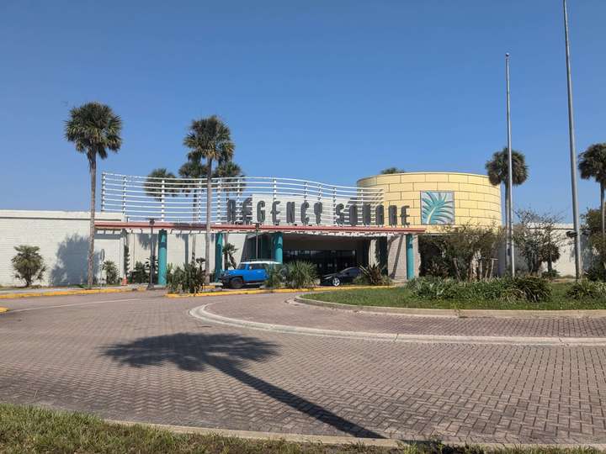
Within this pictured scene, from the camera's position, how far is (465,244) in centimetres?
2877

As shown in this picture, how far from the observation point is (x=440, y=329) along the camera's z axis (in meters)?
12.1

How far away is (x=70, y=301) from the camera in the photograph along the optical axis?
23328mm

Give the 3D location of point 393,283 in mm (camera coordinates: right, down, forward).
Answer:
(6118, 3841, 32594)

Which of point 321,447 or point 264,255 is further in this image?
point 264,255

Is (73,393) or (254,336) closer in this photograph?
(73,393)

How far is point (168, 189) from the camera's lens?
39281 millimetres

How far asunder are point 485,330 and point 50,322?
12.8 metres

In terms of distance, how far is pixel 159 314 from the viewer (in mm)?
16672

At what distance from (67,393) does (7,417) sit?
5.53 feet

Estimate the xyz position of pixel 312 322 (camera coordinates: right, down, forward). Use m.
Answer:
(0.28, 2.73, 13.78)

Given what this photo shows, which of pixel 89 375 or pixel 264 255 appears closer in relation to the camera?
pixel 89 375

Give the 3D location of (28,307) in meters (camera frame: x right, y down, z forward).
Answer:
(-11.67, 3.41, 20.47)

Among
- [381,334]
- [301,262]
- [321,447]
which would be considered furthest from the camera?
[301,262]

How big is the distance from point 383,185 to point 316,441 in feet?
150

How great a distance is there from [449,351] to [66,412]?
23.5 ft

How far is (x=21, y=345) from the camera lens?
10.8 m

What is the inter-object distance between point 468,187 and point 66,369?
155 ft

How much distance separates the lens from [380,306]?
595 inches

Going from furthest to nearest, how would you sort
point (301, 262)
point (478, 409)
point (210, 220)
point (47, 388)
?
point (210, 220), point (301, 262), point (47, 388), point (478, 409)

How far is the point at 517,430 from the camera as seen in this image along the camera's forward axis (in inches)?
204

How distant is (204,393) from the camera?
6.84 meters

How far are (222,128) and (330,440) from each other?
3289 centimetres
